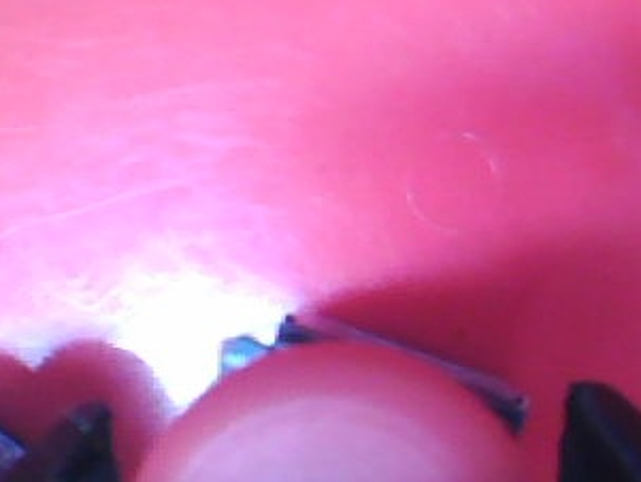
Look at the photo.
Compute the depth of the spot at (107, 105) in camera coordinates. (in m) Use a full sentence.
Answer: The spot at (107, 105) appears at a camera distance of 0.172 m.
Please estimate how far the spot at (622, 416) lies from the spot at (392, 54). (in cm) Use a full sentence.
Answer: The distance from the spot at (622, 416) to the spot at (392, 54) is 8.2 cm.
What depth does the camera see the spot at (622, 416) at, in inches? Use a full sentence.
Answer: The spot at (622, 416) is at a depth of 4.1 in.
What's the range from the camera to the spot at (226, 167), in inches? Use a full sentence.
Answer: The z-distance from the camera to the spot at (226, 167) is 6.7 in.
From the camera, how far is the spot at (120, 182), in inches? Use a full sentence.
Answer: Looking through the camera, the spot at (120, 182) is about 6.7 in away.
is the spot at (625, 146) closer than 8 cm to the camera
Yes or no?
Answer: No
